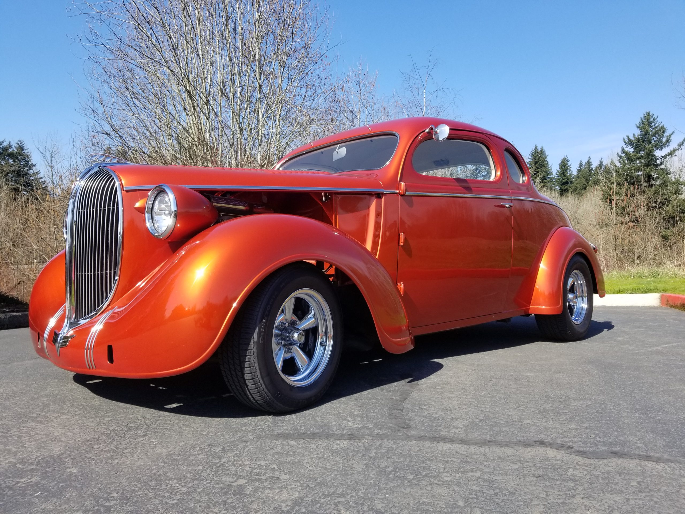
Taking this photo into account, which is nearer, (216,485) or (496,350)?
(216,485)

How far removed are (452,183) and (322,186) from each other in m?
1.19

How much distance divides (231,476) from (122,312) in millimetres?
1040

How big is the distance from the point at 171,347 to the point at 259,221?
2.56 feet

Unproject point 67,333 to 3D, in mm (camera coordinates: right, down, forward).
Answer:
(-1420, 396, 2691)

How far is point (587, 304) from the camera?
510cm

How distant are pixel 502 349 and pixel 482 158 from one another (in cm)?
164

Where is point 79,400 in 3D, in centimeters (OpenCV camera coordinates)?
(-148, 81, 294)

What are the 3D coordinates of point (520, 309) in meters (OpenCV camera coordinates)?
(1.53, 0.45, 4.49)

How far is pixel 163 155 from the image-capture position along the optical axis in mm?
8016

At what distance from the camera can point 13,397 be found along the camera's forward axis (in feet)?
9.96

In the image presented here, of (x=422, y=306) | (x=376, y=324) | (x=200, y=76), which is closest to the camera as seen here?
(x=376, y=324)

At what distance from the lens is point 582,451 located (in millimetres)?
2180

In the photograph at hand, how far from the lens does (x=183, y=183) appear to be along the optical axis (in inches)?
111

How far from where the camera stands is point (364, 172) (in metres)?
3.72

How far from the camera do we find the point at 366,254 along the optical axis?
10.3 feet

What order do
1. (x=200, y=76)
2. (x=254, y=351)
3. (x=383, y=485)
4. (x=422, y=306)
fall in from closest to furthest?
1. (x=383, y=485)
2. (x=254, y=351)
3. (x=422, y=306)
4. (x=200, y=76)

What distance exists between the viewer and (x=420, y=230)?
11.9 ft

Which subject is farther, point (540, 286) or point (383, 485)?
point (540, 286)

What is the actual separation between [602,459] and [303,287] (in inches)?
61.7

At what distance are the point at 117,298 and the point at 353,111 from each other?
934 centimetres

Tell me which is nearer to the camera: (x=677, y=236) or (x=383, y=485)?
(x=383, y=485)

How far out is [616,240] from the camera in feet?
58.4
